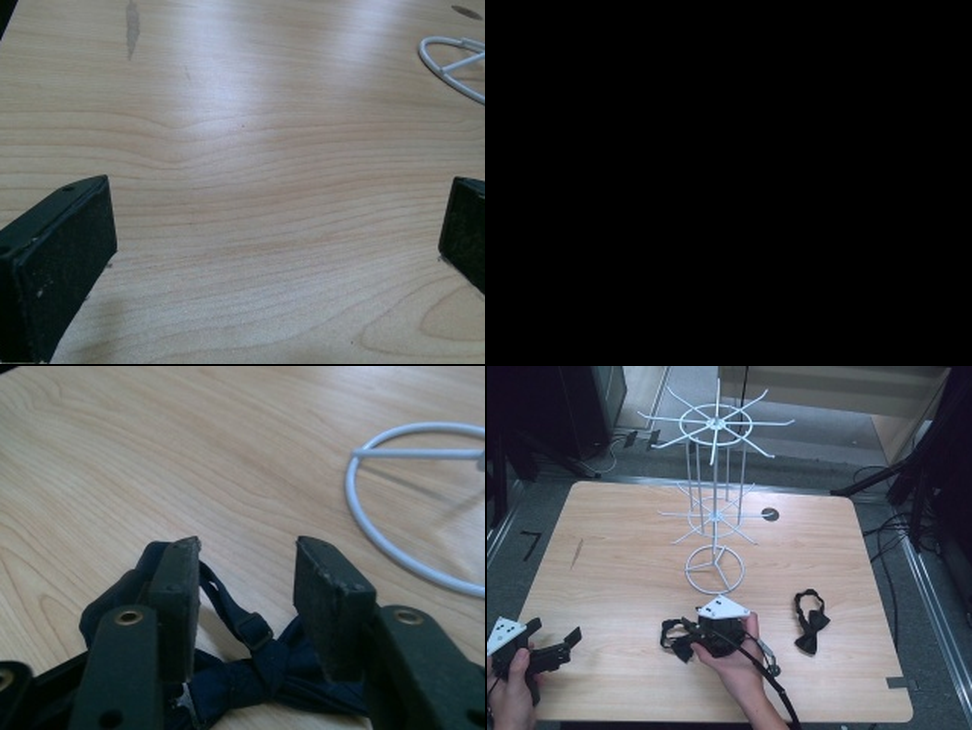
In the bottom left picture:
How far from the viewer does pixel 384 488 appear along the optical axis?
205 millimetres

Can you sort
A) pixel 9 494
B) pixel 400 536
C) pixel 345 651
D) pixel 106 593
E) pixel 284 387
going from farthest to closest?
pixel 284 387 → pixel 9 494 → pixel 400 536 → pixel 106 593 → pixel 345 651

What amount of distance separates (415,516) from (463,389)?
0.151 meters

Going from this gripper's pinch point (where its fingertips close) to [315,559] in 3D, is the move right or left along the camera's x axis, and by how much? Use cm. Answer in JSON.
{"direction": "right", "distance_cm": 1.7}

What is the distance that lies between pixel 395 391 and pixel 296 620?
0.227 metres

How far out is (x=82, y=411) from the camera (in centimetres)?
26.8

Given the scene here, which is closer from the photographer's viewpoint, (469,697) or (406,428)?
(469,697)

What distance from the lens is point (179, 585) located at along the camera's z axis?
0.075 m

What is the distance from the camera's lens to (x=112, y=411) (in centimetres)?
26.4

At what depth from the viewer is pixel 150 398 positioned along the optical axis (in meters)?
0.274

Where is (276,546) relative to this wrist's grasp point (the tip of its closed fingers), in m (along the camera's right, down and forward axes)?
(0.017, -0.008, 0.069)

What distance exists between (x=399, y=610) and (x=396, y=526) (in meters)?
0.128

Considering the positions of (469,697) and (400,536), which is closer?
(469,697)

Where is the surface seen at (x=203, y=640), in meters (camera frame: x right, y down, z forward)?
(-0.018, 0.043, 0.151)

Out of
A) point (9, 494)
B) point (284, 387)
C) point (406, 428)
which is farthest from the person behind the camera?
point (284, 387)

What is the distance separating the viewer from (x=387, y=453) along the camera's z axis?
0.205m

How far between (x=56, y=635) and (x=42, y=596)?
2.5cm

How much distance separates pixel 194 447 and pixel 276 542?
0.101 m

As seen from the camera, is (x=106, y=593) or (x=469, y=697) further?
(x=106, y=593)

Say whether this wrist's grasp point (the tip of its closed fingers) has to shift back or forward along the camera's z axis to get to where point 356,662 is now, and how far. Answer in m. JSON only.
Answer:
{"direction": "back", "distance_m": 0.034}

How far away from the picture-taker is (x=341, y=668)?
0.079 metres

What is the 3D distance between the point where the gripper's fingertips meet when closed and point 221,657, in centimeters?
5.5

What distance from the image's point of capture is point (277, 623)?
0.511 feet

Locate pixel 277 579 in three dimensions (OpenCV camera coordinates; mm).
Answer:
(18, 16, 169)

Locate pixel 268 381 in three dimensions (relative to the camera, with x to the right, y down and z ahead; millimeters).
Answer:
(22, -143, 284)

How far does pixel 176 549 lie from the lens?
94 millimetres

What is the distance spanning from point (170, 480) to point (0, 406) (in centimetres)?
19.6
